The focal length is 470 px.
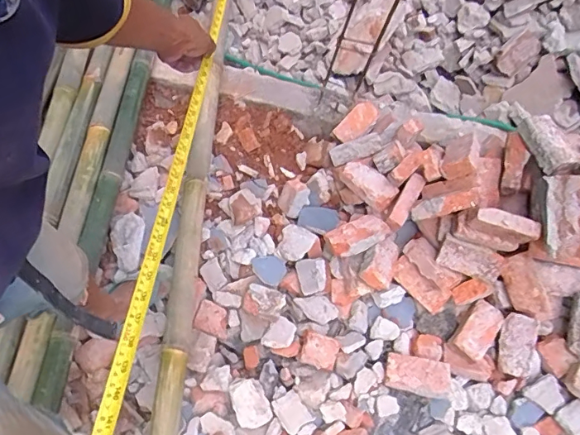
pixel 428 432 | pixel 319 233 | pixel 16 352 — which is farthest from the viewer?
pixel 319 233

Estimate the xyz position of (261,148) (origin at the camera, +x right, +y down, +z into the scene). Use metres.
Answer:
(-0.087, -0.206, 1.396)

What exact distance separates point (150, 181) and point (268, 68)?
1.954 feet

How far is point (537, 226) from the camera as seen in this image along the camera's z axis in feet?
3.48

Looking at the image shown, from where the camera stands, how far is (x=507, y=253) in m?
1.20

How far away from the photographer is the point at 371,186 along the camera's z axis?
1.23 metres

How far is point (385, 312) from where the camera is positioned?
1.26 m

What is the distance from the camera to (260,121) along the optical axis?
4.645ft

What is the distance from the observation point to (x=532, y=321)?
1.17 m

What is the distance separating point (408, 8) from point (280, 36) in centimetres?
42.3

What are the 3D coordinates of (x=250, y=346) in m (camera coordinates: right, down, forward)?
(-0.103, 0.332, 1.197)

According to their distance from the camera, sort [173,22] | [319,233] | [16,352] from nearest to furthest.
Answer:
1. [173,22]
2. [16,352]
3. [319,233]

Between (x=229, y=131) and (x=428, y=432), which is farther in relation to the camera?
(x=229, y=131)

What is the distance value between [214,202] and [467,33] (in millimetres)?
929

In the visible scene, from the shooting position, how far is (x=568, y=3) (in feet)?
4.08

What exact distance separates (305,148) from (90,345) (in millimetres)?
811

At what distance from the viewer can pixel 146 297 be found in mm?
485

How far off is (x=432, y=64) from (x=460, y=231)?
0.68 metres

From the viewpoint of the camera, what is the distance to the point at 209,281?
4.138 ft

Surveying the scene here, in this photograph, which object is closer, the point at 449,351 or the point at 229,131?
the point at 449,351

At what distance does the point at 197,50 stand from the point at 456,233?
0.77 metres

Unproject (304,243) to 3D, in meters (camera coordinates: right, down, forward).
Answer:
(0.038, 0.071, 1.285)

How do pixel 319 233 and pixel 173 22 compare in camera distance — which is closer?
pixel 173 22
